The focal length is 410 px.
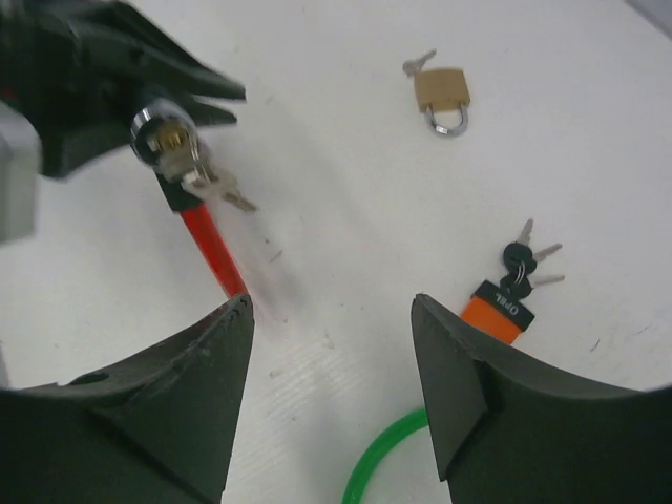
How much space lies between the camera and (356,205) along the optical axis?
1.200 feet

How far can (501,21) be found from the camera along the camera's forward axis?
44.1cm

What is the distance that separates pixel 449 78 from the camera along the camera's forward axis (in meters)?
0.395

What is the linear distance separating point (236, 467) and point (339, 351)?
11.2cm

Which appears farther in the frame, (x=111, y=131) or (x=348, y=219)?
(x=348, y=219)

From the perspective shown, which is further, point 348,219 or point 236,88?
point 348,219

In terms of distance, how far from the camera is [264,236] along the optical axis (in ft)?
1.174

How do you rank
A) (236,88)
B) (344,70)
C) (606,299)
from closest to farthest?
1. (236,88)
2. (606,299)
3. (344,70)

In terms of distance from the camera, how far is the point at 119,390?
0.063 m

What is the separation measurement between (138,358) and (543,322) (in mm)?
316

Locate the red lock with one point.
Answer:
[210, 252]

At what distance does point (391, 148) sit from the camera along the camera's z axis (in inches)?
15.21

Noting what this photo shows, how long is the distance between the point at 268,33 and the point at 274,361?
35.1cm

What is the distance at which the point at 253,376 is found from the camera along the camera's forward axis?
1.038 feet

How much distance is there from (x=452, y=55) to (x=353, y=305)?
28.7 centimetres

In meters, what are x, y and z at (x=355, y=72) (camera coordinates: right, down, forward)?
(0.018, -0.188, 0.421)

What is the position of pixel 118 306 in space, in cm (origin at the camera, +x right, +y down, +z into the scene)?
(-18.4, 4.3, 34.0)

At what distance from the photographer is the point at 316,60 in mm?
428
